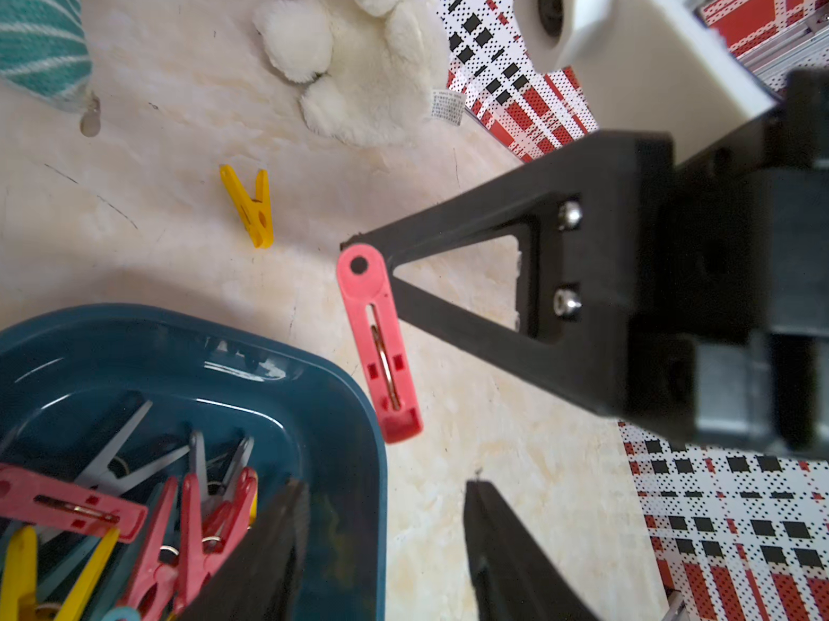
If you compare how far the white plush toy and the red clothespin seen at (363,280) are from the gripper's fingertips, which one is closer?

red clothespin

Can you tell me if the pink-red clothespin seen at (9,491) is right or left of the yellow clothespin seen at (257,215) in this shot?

left

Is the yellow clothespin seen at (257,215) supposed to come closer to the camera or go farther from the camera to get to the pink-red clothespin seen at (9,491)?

closer

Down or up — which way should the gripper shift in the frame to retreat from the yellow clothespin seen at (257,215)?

down

